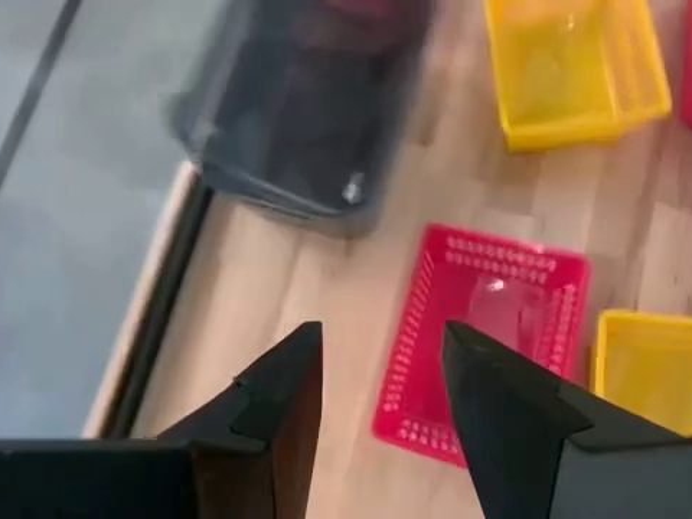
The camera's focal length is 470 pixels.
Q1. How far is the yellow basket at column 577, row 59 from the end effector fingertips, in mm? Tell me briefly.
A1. Something like 397 mm.

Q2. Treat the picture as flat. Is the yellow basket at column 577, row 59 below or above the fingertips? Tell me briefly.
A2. The yellow basket at column 577, row 59 appears above the fingertips in the picture.

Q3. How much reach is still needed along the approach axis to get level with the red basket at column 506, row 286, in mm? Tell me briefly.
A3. 240 mm along the approach axis.

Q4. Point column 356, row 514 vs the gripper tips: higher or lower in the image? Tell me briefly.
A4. Point column 356, row 514 is lower in the image.

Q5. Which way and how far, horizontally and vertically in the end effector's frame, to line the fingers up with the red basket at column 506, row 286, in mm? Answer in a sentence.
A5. It's 115 mm right and 85 mm down in the gripper's frame.

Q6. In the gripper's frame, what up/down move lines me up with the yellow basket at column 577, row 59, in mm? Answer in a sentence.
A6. You'd move 84 mm up.

